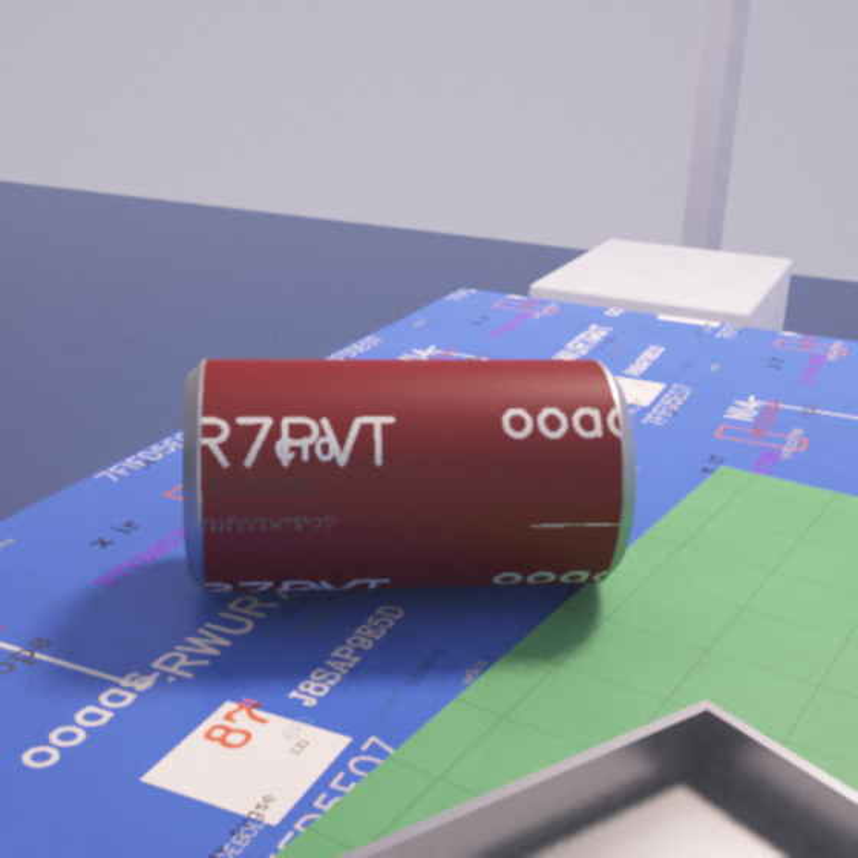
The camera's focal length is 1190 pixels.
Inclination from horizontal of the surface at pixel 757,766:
90 deg
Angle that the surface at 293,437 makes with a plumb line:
40 deg
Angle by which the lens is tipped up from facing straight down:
70 deg
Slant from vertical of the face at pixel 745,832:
90 deg
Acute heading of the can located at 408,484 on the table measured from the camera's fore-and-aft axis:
82 deg
